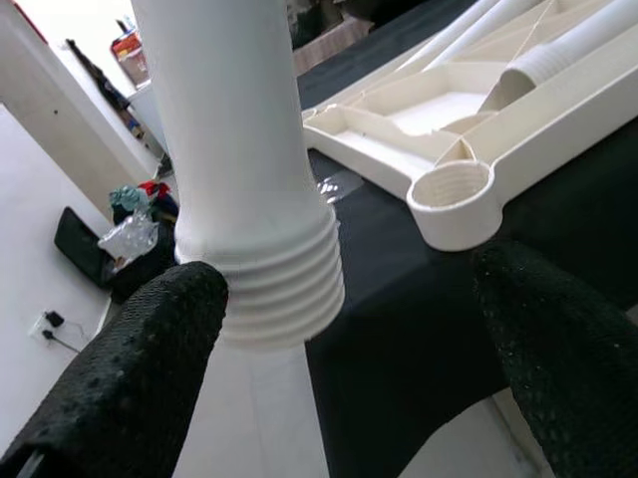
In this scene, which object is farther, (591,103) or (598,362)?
(591,103)

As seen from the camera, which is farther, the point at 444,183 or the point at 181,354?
the point at 444,183

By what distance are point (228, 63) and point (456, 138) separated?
0.724ft

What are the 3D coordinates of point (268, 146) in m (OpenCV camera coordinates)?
(-0.014, -0.023, 0.103)

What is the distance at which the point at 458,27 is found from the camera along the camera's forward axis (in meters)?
0.510

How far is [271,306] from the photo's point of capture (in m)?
0.114

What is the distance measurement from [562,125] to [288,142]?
0.683ft

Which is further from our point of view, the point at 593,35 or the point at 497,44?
the point at 497,44

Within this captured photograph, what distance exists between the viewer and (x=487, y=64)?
0.400 metres

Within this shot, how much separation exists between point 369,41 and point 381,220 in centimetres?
68.7

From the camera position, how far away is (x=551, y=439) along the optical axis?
71 millimetres

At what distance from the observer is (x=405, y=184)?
291 mm

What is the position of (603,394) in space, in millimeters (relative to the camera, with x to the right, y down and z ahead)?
(41, 23, 60)

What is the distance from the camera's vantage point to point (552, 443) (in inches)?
2.77

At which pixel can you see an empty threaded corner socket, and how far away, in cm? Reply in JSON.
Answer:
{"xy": [454, 189], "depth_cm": 25.4}

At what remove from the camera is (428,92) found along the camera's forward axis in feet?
1.566

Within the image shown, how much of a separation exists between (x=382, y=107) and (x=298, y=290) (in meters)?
0.426

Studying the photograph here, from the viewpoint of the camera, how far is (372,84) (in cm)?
54.2
